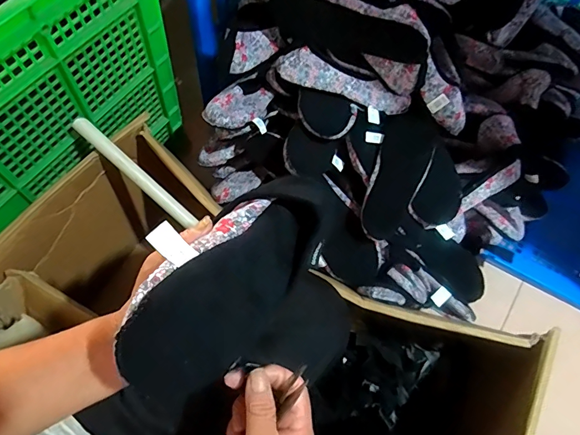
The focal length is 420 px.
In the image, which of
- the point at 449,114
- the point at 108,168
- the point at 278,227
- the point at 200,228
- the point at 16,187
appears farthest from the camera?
the point at 449,114

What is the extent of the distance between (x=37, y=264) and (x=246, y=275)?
499 millimetres

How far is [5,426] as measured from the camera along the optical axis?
30.9 cm

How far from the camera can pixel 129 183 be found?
0.740 metres

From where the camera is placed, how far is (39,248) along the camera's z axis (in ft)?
2.119

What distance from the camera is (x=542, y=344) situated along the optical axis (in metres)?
0.608

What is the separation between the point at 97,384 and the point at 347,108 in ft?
1.984

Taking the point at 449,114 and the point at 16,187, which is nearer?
the point at 16,187

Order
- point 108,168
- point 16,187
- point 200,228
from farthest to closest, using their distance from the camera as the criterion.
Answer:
1. point 108,168
2. point 16,187
3. point 200,228

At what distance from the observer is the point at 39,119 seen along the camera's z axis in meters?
0.589

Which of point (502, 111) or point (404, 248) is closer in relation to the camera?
point (404, 248)

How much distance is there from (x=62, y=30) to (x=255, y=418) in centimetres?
53.8

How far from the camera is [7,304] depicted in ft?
2.101

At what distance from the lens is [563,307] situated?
1.042 m

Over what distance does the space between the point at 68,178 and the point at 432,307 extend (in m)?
0.643

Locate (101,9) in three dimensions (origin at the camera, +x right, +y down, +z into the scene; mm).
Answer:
(-267, -296, 575)

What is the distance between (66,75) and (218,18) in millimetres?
381

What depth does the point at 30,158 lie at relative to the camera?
611 millimetres

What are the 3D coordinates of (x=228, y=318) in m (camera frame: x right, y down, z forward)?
(-0.047, 0.078, 0.317)

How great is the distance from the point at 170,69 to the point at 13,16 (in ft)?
1.111

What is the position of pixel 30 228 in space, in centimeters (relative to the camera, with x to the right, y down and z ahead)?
(-39.6, 1.7, 61.2)

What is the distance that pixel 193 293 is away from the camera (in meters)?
0.303

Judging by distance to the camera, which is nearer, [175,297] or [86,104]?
[175,297]
